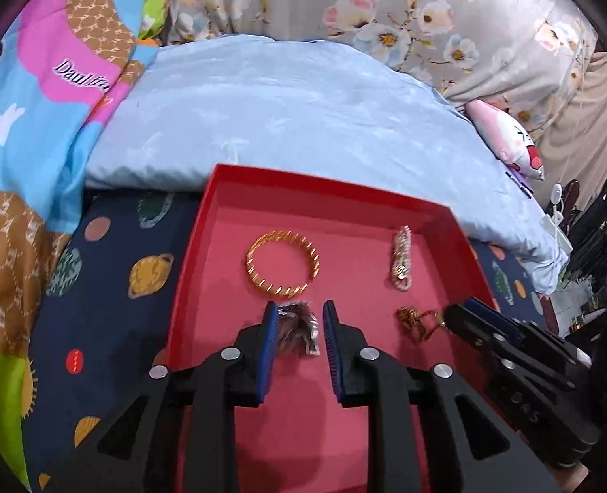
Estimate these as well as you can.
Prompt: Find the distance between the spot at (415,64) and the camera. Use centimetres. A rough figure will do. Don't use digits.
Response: Seventy centimetres

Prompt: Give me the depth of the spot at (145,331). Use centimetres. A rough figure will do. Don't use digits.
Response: Thirteen centimetres

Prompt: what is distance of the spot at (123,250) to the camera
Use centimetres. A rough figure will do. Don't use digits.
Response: Sixteen centimetres

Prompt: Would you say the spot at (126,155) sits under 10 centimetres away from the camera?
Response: No

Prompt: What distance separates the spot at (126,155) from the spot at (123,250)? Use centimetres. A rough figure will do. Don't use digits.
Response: Nine centimetres

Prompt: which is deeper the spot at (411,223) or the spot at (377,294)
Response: The spot at (411,223)

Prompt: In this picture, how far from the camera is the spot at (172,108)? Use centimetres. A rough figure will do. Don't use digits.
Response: Twenty-three centimetres

